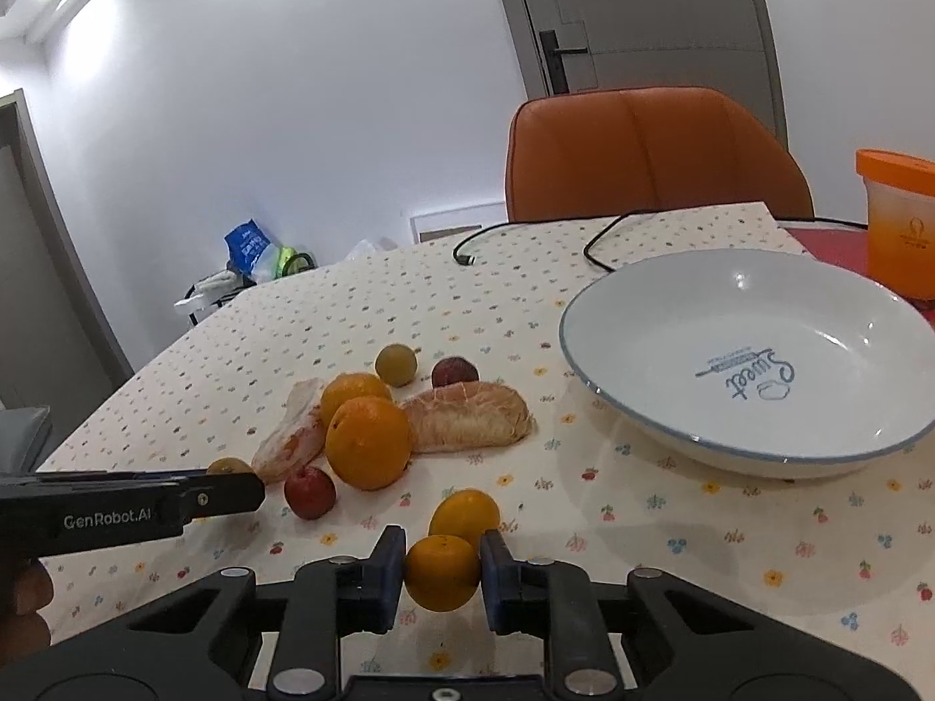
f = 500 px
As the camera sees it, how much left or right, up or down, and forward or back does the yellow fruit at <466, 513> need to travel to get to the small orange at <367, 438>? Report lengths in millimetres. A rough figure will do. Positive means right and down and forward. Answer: -41, -26, 35
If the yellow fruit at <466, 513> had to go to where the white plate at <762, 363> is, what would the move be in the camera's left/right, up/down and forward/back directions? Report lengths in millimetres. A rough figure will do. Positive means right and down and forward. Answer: 159, -63, 45
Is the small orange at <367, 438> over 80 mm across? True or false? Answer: false
